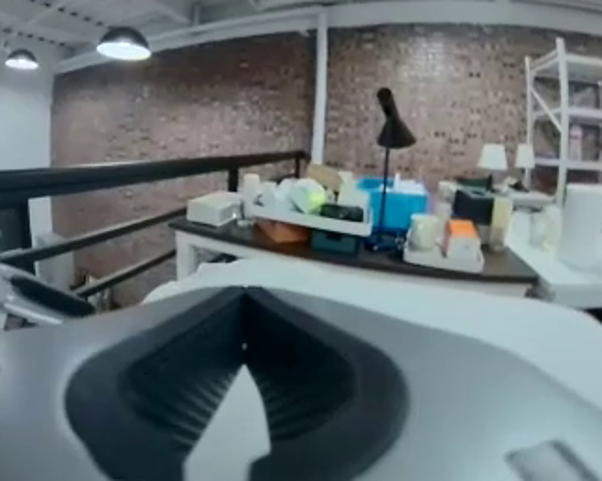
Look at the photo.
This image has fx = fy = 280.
Prompt: Give me the depth of the spot at pixel (21,45). (Unit: meters) Answer in a sentence.
Response: The distance from the camera to the spot at pixel (21,45) comes out to 2.77 m.

Prompt: Give me the depth of the dark-topped counter seen at (383,263). (Unit: meters) Answer in a sentence.
Response: The distance from the camera to the dark-topped counter seen at (383,263) comes out to 0.83 m.

Prompt: Give me the depth of the spot at pixel (349,248). (Unit: meters) Answer in a sentence.
Response: The distance from the camera to the spot at pixel (349,248) comes out to 0.87 m.

Prompt: Give me the depth of the spot at pixel (431,179). (Unit: meters) Answer in a sentence.
Response: The distance from the camera to the spot at pixel (431,179) comes out to 2.75 m.

Prompt: Give me the depth of the spot at pixel (32,96). (Unit: meters) Answer in a sentence.
Response: The distance from the camera to the spot at pixel (32,96) comes out to 3.47 m.

Prompt: Give me the depth of the spot at pixel (472,112). (Unit: meters) Answer in a sentence.
Response: The distance from the camera to the spot at pixel (472,112) comes out to 2.45 m.

Prompt: How far is the spot at pixel (379,181) from where the picture was taken, in meters? Answer in a sentence.
Response: Along the camera's viewing axis, the spot at pixel (379,181) is 1.40 m out.

